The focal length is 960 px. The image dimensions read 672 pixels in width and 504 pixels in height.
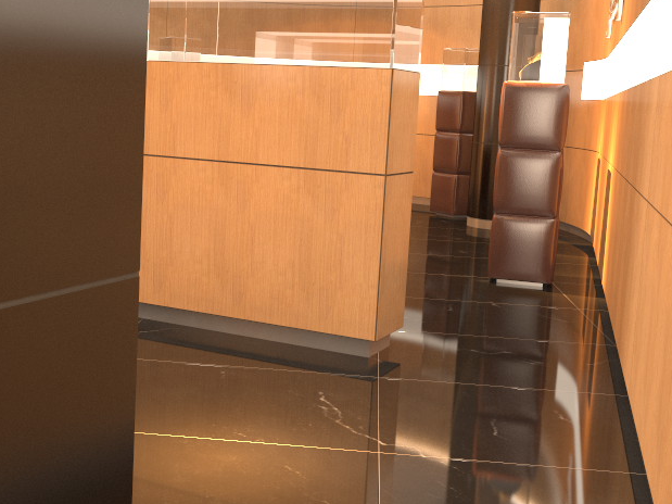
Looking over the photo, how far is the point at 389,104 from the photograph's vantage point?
4.65 meters

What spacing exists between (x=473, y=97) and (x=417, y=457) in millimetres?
8304

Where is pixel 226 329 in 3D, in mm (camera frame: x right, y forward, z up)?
(-598, 5234, -422)

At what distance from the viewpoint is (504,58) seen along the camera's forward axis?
10322 millimetres

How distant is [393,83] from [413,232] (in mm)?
5345

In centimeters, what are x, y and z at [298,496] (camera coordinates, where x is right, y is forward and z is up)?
(-12, 313, -79)

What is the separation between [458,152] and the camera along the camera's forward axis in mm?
11366

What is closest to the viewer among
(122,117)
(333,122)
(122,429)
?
(122,117)

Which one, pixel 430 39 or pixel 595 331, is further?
pixel 430 39

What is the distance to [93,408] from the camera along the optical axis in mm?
1688

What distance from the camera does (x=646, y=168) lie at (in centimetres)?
419

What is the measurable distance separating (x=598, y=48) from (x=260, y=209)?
239 inches

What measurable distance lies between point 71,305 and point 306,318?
340 centimetres

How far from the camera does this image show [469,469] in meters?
3.48

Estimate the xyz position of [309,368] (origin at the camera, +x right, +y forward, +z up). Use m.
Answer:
(-0.13, 4.64, -0.56)

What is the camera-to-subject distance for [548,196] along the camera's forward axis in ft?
23.3

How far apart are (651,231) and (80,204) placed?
2.70 m

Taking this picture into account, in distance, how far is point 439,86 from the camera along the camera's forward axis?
12.6 meters

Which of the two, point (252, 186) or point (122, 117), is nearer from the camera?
point (122, 117)

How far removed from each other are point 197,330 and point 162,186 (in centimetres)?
81

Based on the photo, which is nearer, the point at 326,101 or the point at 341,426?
the point at 341,426

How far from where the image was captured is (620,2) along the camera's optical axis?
7.14 meters

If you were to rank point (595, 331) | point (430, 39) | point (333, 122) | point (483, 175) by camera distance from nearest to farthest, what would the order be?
point (333, 122) → point (595, 331) → point (483, 175) → point (430, 39)
